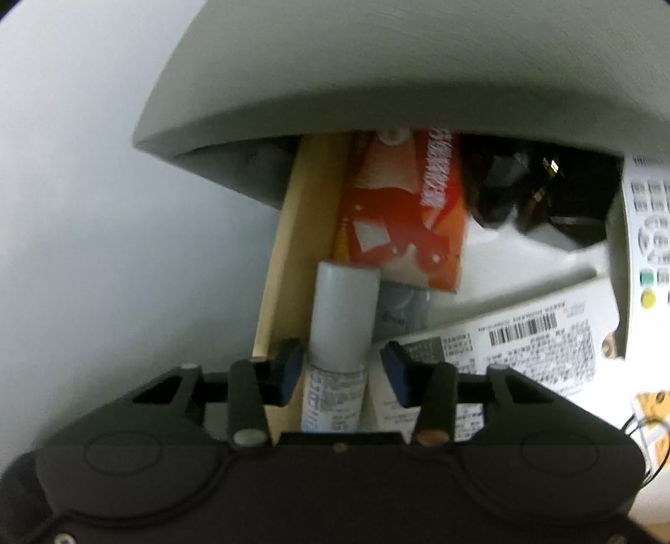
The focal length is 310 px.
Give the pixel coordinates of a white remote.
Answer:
(649, 251)

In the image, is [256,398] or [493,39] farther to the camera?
[256,398]

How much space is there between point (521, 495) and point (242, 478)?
48 millimetres

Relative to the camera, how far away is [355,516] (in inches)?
1.46

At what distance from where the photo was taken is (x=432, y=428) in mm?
61

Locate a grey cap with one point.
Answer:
(341, 327)

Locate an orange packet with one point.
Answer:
(402, 209)

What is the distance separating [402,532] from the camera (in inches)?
1.33

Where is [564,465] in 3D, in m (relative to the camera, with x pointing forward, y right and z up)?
(0.040, 0.043, -0.036)

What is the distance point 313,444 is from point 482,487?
0.036 metres

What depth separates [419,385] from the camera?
99mm

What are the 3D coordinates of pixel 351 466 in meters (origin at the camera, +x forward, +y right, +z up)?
(0.048, 0.001, -0.034)

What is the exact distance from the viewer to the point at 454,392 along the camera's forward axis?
0.078m

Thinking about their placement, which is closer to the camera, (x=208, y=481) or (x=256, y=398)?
(x=208, y=481)

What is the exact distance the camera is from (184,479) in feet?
0.133

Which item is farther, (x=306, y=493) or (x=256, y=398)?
(x=256, y=398)

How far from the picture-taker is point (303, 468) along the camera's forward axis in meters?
0.048

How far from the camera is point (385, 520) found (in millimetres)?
36
